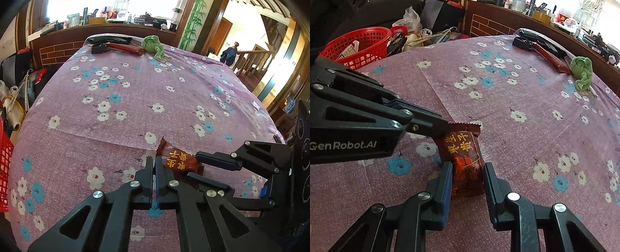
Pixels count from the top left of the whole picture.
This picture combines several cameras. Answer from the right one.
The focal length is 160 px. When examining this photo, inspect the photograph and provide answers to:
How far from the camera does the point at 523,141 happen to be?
0.591 ft

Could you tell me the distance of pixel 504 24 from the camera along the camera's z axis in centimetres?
79.1

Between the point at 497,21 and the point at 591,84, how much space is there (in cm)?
74.0

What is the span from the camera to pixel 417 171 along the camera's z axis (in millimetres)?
138

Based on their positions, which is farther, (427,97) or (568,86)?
(568,86)

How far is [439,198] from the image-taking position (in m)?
0.076

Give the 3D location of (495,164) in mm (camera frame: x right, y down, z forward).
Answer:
(32, 39, 155)

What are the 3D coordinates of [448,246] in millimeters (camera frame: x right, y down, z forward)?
(-13, 97, 97)

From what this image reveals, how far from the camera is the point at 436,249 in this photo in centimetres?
9.4

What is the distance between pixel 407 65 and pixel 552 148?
0.869 ft

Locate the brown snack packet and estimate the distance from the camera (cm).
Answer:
[466, 161], 12.1 cm

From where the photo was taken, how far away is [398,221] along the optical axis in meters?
0.061

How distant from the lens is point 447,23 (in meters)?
1.017

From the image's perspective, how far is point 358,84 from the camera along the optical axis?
0.091m

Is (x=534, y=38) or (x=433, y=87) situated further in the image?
(x=534, y=38)

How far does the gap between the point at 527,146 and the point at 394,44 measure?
783 millimetres

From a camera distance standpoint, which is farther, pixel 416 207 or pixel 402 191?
pixel 402 191

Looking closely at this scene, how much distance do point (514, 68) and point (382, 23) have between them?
1.116 metres
